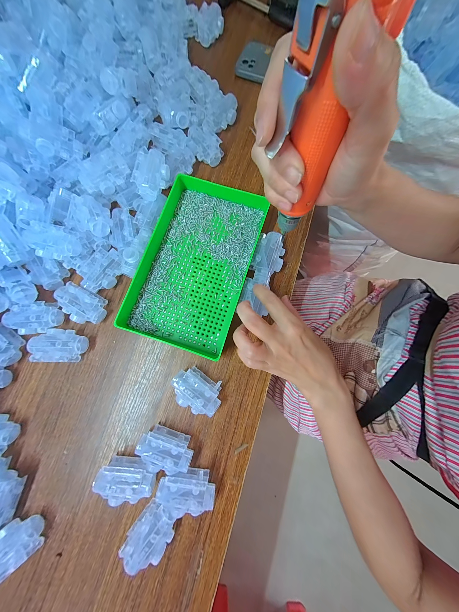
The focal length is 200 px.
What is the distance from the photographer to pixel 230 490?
0.263 meters

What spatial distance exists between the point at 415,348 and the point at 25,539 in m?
0.550

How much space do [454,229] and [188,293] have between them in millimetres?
337

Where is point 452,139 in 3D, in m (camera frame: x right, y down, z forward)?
(0.269, -0.201, 0.243)

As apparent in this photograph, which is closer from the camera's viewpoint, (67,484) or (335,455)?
(335,455)

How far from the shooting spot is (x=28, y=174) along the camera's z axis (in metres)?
0.291

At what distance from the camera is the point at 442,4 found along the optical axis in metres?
0.309

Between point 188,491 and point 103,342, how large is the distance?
0.738 ft

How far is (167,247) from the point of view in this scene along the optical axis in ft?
1.023

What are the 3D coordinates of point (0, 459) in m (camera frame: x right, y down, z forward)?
(-0.293, 0.196, 0.258)

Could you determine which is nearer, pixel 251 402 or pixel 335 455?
pixel 335 455

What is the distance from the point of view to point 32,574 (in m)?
0.247

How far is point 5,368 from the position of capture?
28.2 centimetres

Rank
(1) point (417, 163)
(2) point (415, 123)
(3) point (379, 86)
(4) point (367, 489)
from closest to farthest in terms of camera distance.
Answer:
(3) point (379, 86) → (4) point (367, 489) → (2) point (415, 123) → (1) point (417, 163)

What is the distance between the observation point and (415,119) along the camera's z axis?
0.246m

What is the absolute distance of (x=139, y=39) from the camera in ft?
1.171

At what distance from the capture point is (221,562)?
248 millimetres

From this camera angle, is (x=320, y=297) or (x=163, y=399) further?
(x=320, y=297)

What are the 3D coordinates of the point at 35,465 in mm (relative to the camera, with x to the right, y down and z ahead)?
(-260, 214, 270)

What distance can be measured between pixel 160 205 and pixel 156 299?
0.150 metres

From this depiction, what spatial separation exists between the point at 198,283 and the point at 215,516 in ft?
1.008

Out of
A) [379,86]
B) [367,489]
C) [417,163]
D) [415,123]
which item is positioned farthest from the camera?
[417,163]

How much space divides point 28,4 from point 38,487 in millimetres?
706
